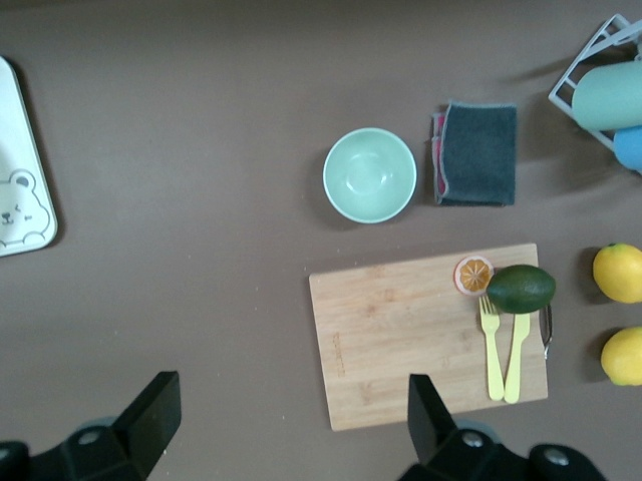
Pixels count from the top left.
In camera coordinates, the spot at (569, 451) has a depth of 9.7cm.
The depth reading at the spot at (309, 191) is 55.3cm.
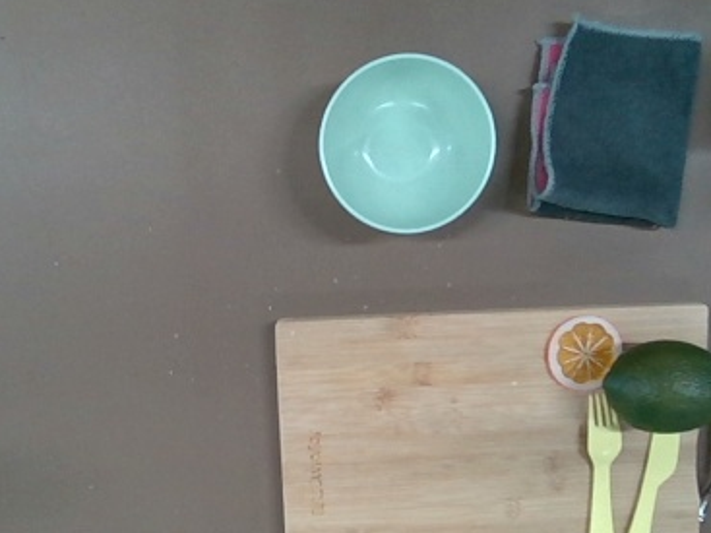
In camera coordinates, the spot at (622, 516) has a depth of 59.3cm.
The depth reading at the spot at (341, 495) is 58.0cm.
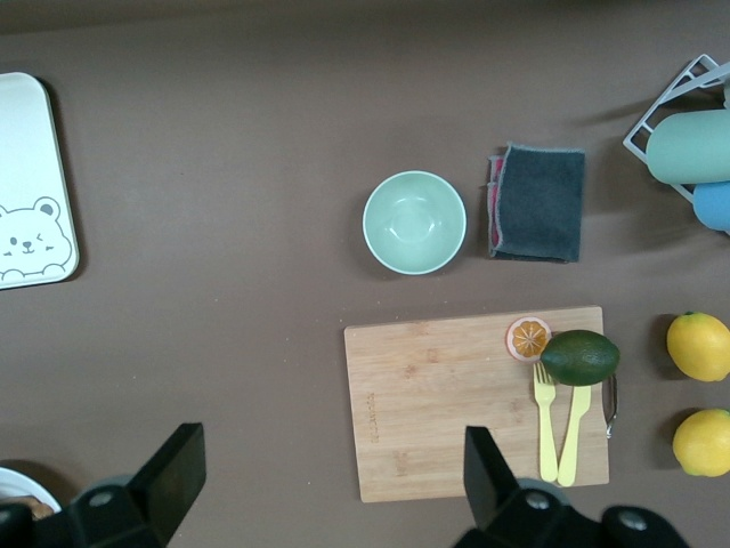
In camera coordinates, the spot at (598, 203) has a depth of 56.0cm.
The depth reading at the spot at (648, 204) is 55.8cm.
